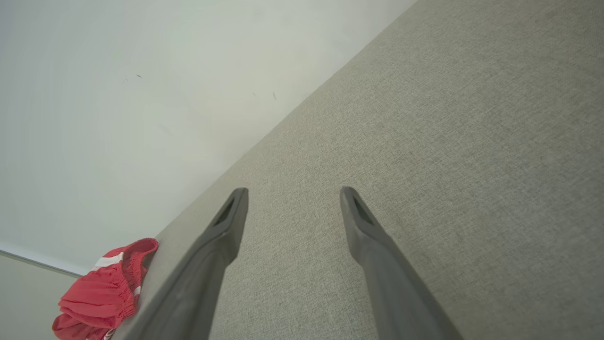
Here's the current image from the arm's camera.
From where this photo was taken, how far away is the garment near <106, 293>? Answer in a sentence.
Looking through the camera, the garment near <106, 293> is about 39.3 cm away.
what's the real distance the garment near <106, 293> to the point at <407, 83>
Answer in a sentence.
A straight line from the garment near <106, 293> to the point at <407, 83> would be 56.9 cm long.
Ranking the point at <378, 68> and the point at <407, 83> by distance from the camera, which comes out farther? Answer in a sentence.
Looking at the point at <378, 68> and the point at <407, 83>, the one further back is the point at <378, 68>.
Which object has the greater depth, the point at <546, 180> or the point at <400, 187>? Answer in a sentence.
In this photo, of the point at <546, 180> and the point at <400, 187>, the more distant one is the point at <400, 187>.
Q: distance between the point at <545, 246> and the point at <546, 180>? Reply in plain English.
Straight-line distance, the point at <545, 246> to the point at <546, 180>: 3.7 cm.
